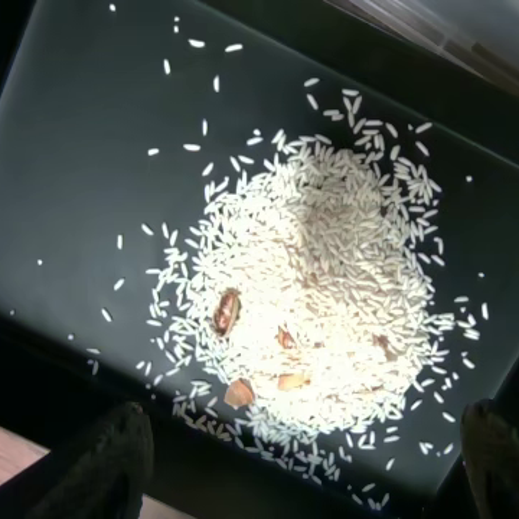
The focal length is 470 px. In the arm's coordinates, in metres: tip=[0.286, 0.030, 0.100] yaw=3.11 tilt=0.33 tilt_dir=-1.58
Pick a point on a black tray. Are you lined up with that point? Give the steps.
Black tray: at (59, 195)
Going straight down, the gripper lands at: (301, 309)
Gap right in the image ≈ -0.105 m
Gap up in the image ≈ 0.047 m
Image right, in the arm's axes = (cos(yaw), sin(yaw)) = (cos(3.11), sin(3.11)) = (-1.000, 0.032)
Image up, in the arm's axes = (-sin(yaw), cos(yaw)) = (-0.032, -1.000)
Move = gap right · image right + gap up · image up = -0.105 · (-1.000, 0.032) + 0.047 · (-0.032, -1.000) = (0.103, -0.050) m
Target = tip + move = (0.286, 0.030) + (0.103, -0.050) = (0.389, -0.020) m
Distance to move = √(0.103² + (-0.050)²) = 0.114 m
Lined up (within 0.02 m)? 0.114 ≥ 0.02, so no
